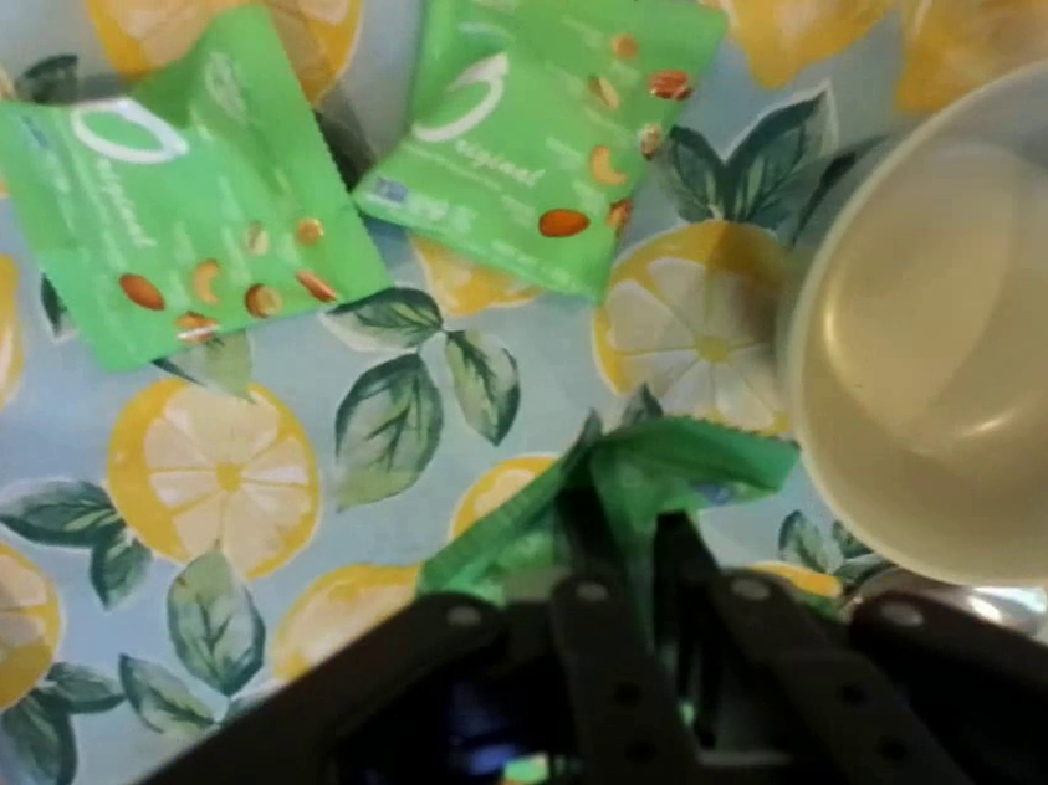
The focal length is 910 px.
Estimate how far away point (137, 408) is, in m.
0.310
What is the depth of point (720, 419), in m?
0.316
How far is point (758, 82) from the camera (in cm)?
27.6
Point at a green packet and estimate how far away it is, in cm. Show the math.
Location: (192, 225)
Edges: (35, 254), (323, 143)
Span in the image = sqrt((323 - 35)^2 + (254 - 143)^2) = 309 px
Physical span: about 9.6 cm
Depth = focal length * physical span / span in the image = 910 * 9.6 / 309 = 28.3 cm
